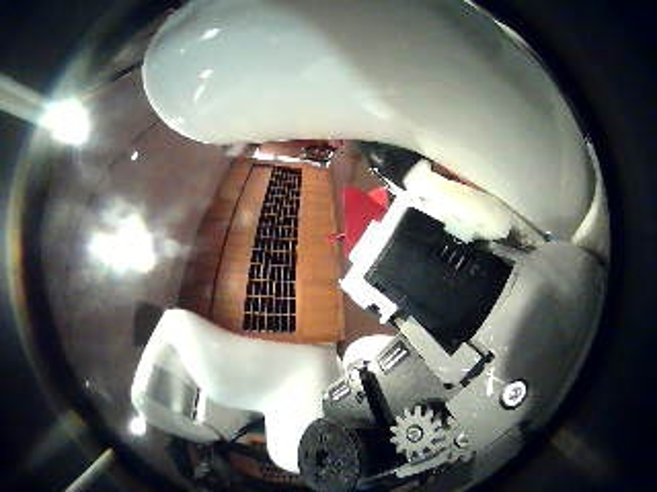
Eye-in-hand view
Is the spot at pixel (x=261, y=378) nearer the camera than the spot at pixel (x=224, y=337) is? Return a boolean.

True

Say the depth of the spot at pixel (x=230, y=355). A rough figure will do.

The spot at pixel (x=230, y=355) appears at a camera distance of 0.11 m.

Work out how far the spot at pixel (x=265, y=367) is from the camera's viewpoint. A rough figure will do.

The spot at pixel (x=265, y=367) is at a depth of 0.11 m.

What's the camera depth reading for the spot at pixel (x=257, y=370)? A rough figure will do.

The distance from the camera to the spot at pixel (x=257, y=370) is 0.11 m.

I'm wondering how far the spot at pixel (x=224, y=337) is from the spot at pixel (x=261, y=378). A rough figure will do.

distance from the spot at pixel (x=261, y=378) to the spot at pixel (x=224, y=337) is roughly 0.06 m

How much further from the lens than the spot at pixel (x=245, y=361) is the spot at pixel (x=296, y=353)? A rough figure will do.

Seen from the camera, the spot at pixel (x=296, y=353) lies further off than the spot at pixel (x=245, y=361) by about 0.03 m.

